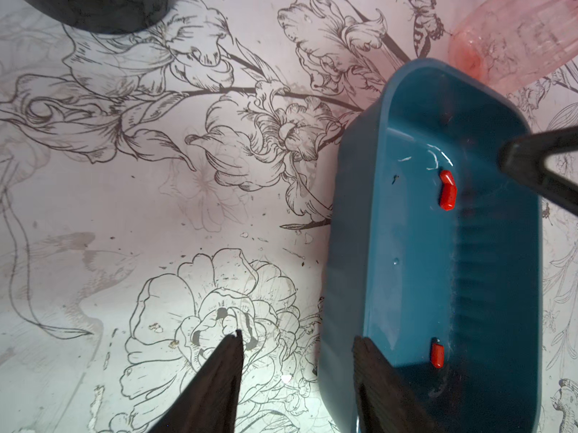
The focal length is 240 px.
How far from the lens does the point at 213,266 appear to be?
15.6cm

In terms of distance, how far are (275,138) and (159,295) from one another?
11.8 centimetres

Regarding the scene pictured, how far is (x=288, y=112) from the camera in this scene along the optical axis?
17.7 centimetres

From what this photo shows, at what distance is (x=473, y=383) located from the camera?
0.667 ft

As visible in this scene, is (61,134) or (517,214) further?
(517,214)

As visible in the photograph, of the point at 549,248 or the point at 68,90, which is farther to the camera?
the point at 549,248

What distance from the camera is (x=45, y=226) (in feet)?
0.419

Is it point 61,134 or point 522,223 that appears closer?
point 61,134

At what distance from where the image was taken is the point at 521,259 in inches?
7.29

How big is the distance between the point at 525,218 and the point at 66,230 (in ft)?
1.011

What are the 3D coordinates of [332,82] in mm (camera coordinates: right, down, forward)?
(35, -100, 191)

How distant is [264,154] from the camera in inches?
6.68

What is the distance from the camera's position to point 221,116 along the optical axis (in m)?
0.160

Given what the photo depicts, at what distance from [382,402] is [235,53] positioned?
0.628 feet

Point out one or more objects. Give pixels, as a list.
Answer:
- pink bottle (527, 41)

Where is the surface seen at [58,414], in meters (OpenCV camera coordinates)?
(-0.115, 0.093, 0.127)

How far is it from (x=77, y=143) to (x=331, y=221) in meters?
0.153

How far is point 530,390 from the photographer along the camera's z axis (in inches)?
6.74
